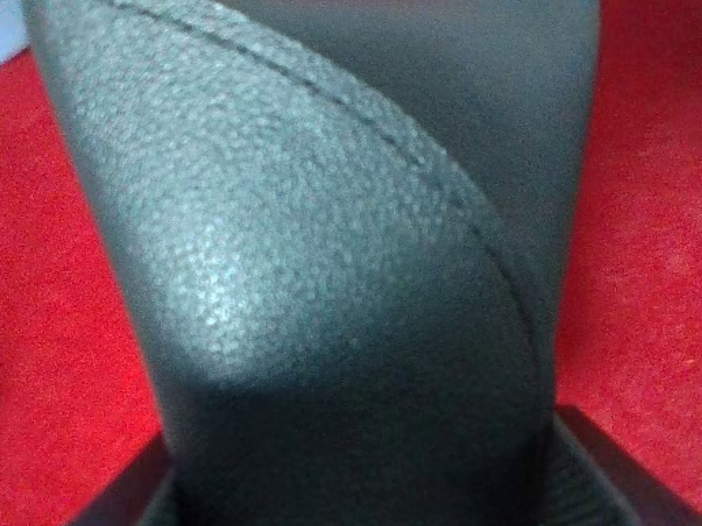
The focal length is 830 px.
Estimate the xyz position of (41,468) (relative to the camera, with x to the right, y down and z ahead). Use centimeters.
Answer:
(-11.9, 7.9, 32.1)

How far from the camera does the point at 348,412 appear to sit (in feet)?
0.314

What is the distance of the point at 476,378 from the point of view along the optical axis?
0.317 feet

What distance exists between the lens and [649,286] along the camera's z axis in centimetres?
30.4

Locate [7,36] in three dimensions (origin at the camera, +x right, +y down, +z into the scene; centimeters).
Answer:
(-13.0, -8.6, 31.4)

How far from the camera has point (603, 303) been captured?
306mm

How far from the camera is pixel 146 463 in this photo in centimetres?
9.9

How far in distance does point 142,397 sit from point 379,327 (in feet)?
0.799

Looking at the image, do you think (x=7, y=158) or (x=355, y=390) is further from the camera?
(x=7, y=158)

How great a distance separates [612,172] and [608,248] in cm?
2.8

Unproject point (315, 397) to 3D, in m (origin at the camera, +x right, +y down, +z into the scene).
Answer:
(-0.004, 0.015, 0.095)

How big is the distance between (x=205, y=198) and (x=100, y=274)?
0.805 ft

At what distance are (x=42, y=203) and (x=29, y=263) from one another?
2.4 centimetres

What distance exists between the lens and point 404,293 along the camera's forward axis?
9.1 centimetres

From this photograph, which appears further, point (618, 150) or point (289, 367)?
point (618, 150)

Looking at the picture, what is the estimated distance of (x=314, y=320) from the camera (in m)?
0.091

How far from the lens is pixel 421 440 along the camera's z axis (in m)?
0.099

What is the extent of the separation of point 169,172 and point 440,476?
4.9 centimetres

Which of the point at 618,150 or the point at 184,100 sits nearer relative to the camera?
the point at 184,100

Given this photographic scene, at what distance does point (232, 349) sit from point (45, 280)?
251mm

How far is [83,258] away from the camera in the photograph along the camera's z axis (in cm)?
31.9
